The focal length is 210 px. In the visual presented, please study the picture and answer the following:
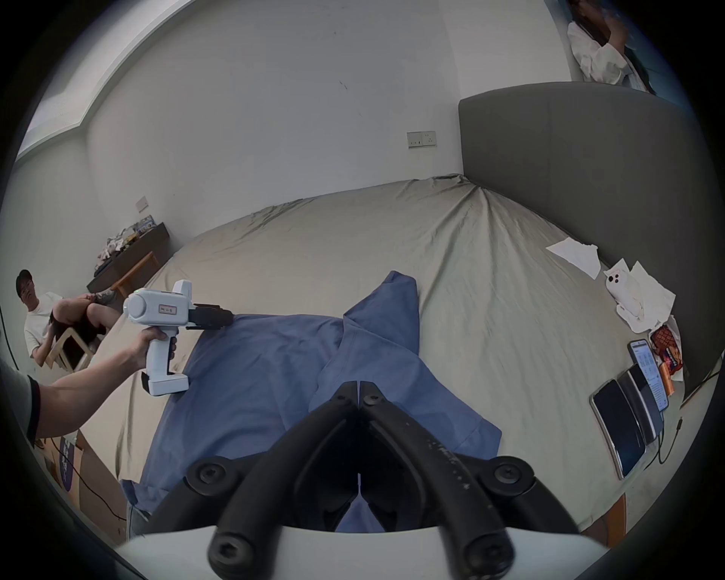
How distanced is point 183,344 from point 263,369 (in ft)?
0.972

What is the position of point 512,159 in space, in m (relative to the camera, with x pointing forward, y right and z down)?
(0.618, 0.605, -0.530)

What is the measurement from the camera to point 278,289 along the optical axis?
0.497 metres

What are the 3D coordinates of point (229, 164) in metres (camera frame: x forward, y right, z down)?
(1.044, -0.855, -0.804)

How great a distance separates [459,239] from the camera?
0.528 m

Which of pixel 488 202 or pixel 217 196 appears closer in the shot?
pixel 488 202

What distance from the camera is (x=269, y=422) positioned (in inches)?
8.46

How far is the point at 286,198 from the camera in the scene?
1227 mm

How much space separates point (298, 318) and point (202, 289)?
46.5 centimetres

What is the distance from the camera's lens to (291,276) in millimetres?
530

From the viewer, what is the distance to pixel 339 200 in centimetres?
103.9

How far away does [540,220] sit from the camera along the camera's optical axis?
1.818 feet

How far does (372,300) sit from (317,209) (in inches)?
31.20

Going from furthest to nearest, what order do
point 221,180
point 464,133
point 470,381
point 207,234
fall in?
1. point 207,234
2. point 221,180
3. point 464,133
4. point 470,381

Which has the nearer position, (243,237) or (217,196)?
(243,237)

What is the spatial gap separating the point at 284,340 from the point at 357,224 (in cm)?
50.6

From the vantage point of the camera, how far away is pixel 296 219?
0.916 metres

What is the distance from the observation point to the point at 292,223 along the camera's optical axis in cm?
88.9

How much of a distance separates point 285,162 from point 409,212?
871 mm

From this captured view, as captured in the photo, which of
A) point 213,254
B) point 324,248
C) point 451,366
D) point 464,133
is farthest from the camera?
point 464,133

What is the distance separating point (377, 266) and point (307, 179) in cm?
98.6

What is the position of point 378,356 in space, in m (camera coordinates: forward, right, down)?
(0.263, 0.021, 0.083)

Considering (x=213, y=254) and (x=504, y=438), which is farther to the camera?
(x=213, y=254)
